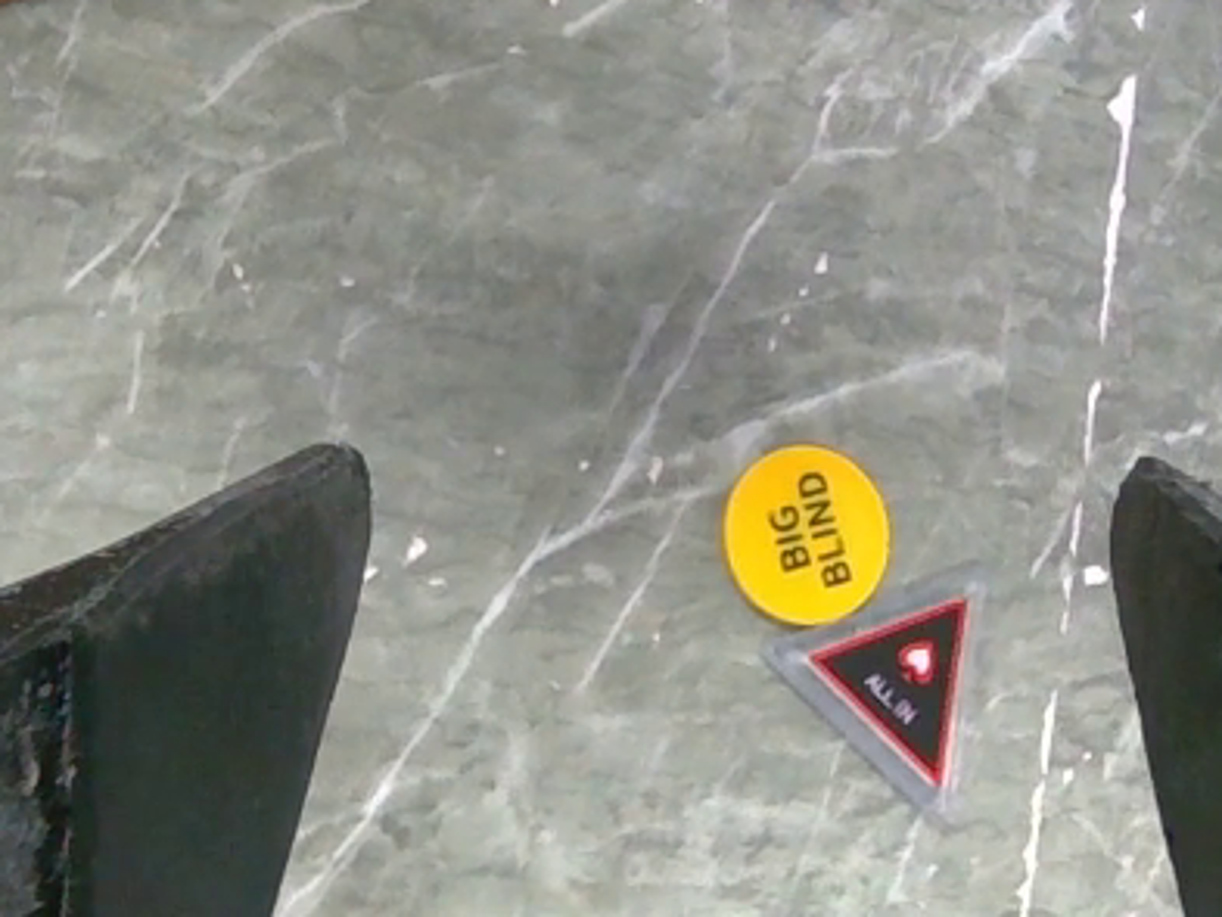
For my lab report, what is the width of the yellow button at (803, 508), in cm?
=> 4.9cm, roughly.
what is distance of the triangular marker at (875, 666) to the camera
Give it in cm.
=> It's about 37.3cm away.
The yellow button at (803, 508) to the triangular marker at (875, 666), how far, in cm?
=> That's roughly 4.8cm.
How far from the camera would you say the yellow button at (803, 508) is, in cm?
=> It's 38.0cm away.
